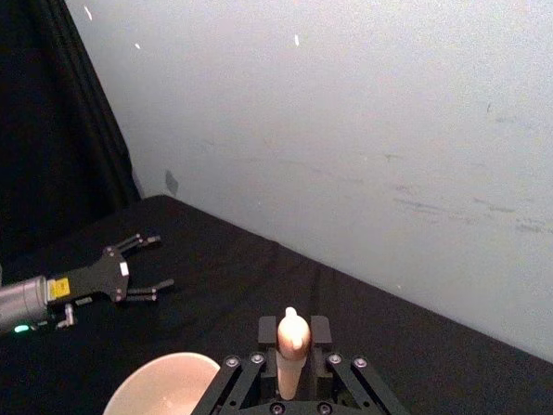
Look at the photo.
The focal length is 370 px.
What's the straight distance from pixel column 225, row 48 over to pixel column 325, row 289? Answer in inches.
About 15.8 in.
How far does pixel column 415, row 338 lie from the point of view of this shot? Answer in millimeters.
Somewhere near 463 mm.
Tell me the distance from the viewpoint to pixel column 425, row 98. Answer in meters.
0.384 m, roughly.
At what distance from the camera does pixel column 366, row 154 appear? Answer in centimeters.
Depth: 46.8 cm.
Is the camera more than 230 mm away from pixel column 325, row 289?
yes
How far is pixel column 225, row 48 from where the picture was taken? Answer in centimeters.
Its depth is about 56.3 cm.
